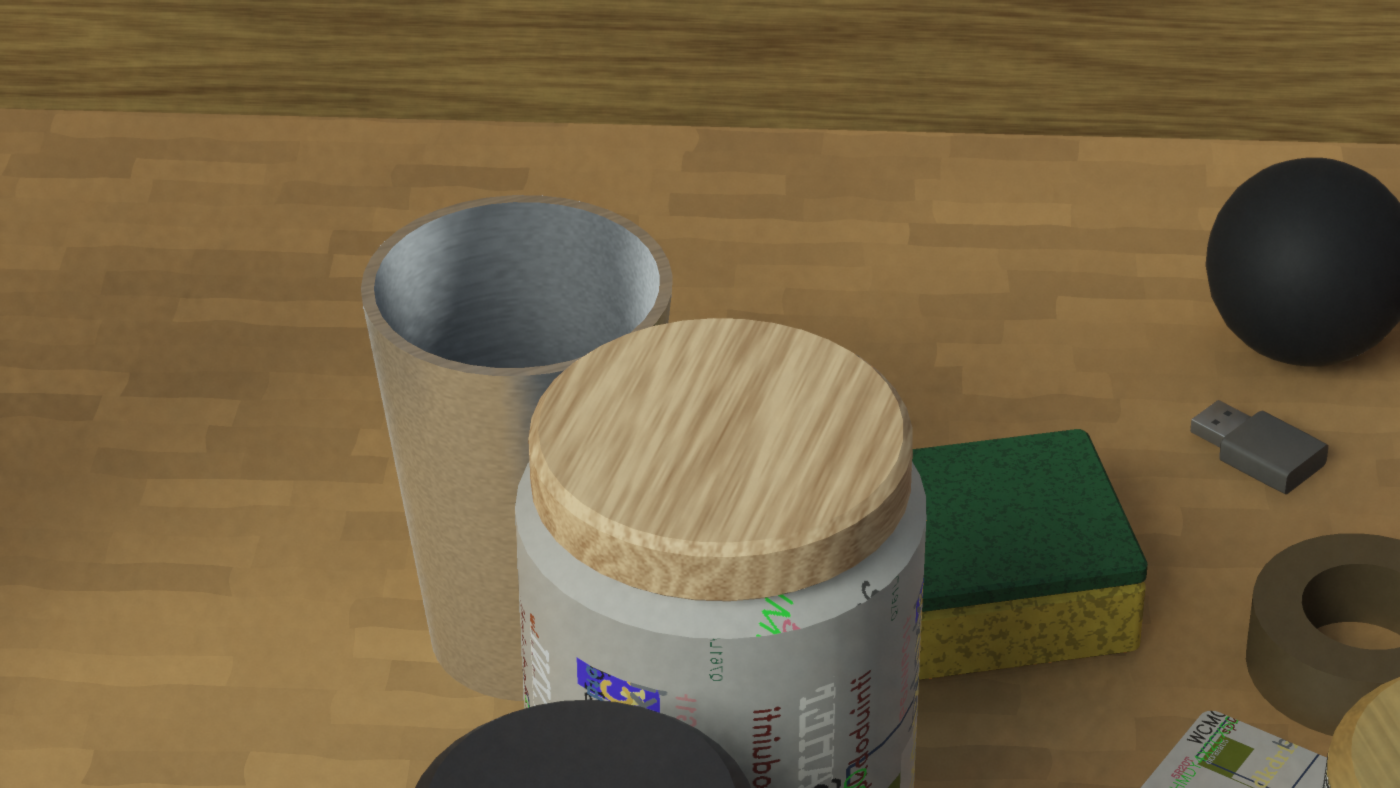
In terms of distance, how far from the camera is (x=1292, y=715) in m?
0.847

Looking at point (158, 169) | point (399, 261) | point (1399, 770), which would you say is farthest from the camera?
point (158, 169)

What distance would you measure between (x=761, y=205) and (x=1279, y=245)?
168 millimetres

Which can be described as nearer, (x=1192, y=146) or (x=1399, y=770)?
(x=1399, y=770)

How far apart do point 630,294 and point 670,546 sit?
16.4 cm

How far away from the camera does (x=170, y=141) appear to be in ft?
3.453

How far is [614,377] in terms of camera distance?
28.32 inches

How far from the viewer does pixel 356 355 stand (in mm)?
967

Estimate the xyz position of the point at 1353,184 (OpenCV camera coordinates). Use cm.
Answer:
(17.4, -5.6, 93.2)

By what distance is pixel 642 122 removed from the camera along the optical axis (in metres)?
1.296

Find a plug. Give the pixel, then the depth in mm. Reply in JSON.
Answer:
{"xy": [1261, 445], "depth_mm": 921}

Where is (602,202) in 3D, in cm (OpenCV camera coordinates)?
(-2.9, -5.6, 102.6)

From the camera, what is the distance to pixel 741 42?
1273 millimetres

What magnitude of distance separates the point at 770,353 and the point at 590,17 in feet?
1.841

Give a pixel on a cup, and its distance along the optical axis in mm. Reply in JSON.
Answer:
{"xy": [478, 418], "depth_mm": 790}

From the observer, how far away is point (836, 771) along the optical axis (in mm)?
716

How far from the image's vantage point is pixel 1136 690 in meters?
0.856

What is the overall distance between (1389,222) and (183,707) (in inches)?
13.43
